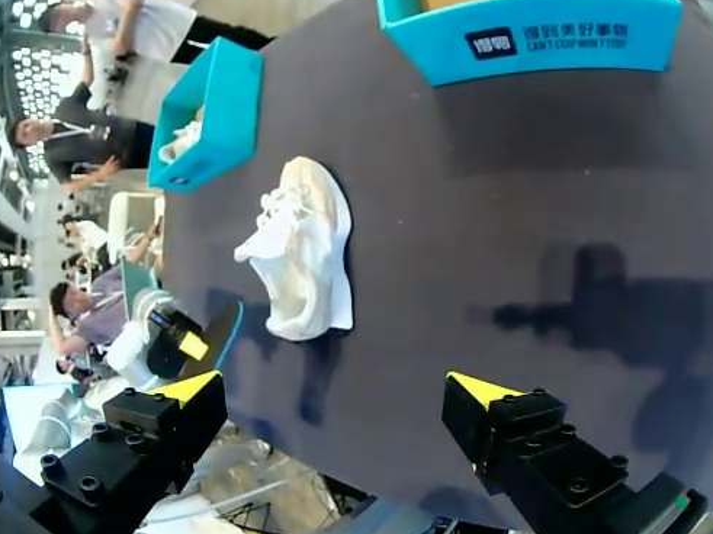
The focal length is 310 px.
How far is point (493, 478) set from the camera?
2.65 inches

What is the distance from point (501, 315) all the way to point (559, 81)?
1.024 feet

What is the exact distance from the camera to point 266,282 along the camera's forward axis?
0.403 metres

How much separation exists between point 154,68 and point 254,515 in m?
7.112

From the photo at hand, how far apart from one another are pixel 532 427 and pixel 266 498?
2.685 m

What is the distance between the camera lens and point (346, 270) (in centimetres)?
46.6

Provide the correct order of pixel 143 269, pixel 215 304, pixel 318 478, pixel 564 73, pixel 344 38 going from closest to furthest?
pixel 564 73, pixel 344 38, pixel 215 304, pixel 143 269, pixel 318 478

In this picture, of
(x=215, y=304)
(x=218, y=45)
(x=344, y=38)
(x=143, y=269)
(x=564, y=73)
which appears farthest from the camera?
(x=143, y=269)

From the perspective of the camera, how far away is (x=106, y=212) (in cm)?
603.0

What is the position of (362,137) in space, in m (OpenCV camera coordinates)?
(0.011, -0.204, 0.450)

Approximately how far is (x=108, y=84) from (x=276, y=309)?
9.461 meters

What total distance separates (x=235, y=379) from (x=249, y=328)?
0.497 ft

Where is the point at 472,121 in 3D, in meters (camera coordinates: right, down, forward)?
(0.156, -0.191, 0.349)

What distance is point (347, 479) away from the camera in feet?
1.498

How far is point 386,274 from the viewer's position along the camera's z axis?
16.78 inches

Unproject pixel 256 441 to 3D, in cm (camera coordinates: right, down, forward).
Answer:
(-67.6, 122.1, 179.1)

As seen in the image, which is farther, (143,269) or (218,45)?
(143,269)

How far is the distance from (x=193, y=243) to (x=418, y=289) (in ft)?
2.190

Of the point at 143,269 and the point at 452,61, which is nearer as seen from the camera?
the point at 452,61

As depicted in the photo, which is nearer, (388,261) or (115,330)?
(388,261)

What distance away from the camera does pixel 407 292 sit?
0.407 meters

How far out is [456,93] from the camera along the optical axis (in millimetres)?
359

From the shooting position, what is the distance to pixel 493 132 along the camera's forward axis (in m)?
0.335
